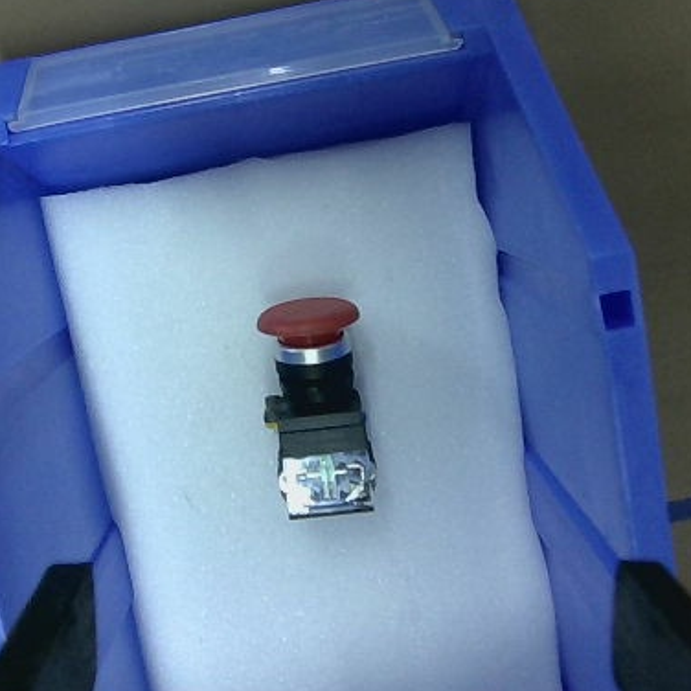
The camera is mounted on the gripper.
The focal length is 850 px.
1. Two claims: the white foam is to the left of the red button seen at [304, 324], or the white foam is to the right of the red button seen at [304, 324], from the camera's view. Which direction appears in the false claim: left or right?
left
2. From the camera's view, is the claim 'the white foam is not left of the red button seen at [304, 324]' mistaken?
no
